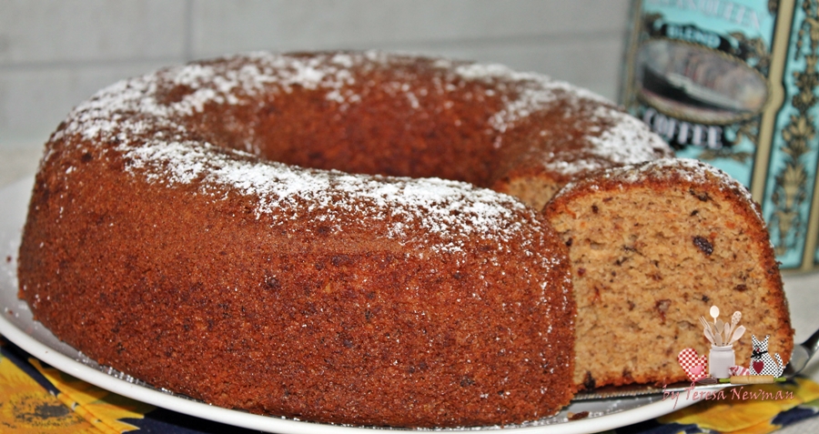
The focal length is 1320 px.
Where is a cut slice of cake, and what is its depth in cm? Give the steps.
Location: (665, 269)
Edge pixels: (545, 215), (785, 300)
Size in the image = sqrt((785 - 545)^2 + (300 - 215)^2) = 255 px
Real size ≈ 8.5 cm
Distance = focal length * real size / size in the image = 1320 * 8.5 / 255 = 44.0 cm
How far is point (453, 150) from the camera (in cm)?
57.0
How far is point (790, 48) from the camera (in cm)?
51.9
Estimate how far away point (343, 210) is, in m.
0.420
